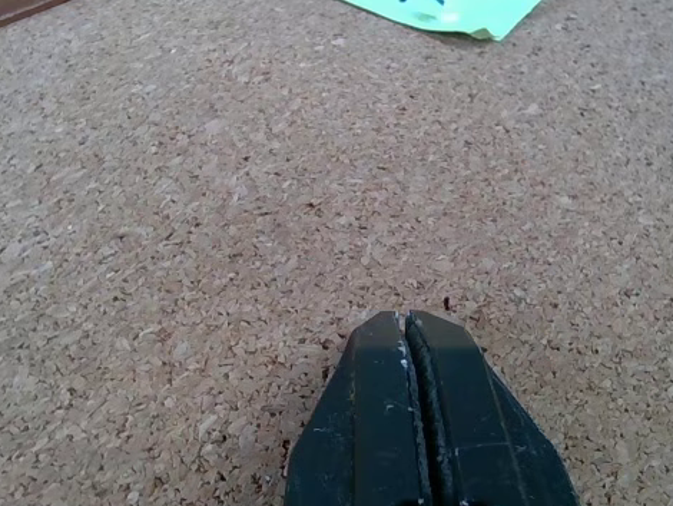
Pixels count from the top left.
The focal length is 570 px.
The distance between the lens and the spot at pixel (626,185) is 0.14 m.
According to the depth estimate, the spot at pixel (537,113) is 0.15 m from the camera.
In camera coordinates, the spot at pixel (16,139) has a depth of 0.14 m.
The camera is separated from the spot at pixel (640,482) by 0.09 m.
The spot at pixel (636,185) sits 0.14 m from the camera.
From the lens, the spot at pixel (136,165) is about 0.13 m away.
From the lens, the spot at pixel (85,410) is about 0.09 m away.
